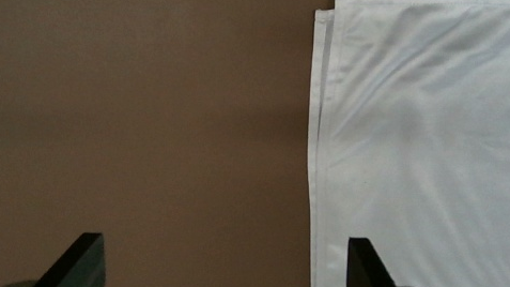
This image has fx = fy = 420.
hand lateral shift for the cloth at column 462, row 159: right by 23.5 cm
forward reach from the gripper tips to the cloth at column 462, row 159: 27.7 cm
